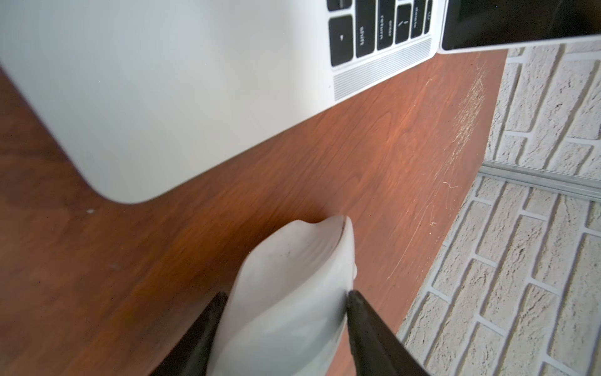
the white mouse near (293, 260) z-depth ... 8.7 cm
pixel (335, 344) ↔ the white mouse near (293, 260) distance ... 3.6 cm
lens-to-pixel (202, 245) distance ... 8.8 cm
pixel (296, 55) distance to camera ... 8.5 cm
